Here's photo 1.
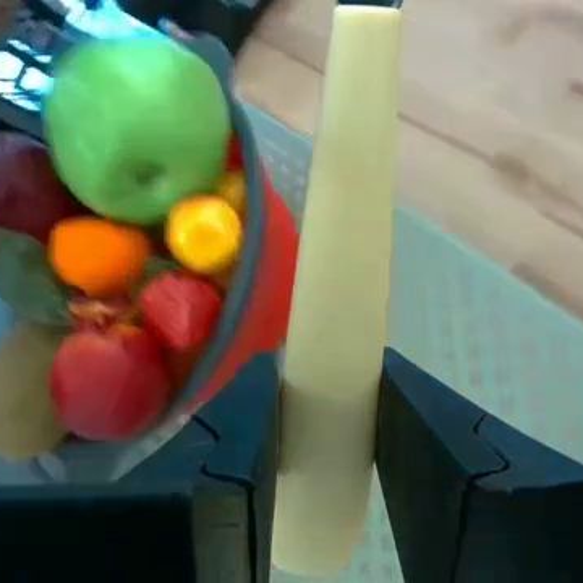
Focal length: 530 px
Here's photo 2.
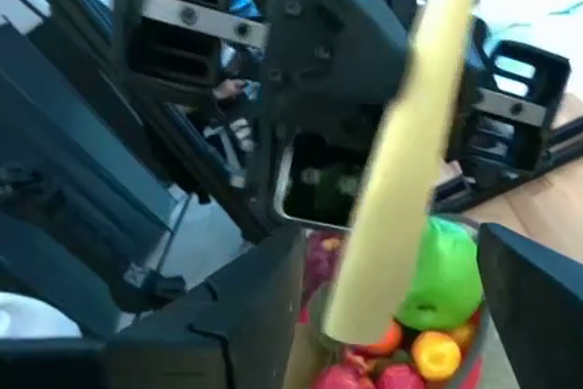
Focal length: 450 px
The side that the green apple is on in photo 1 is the left.
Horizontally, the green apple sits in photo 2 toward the right.
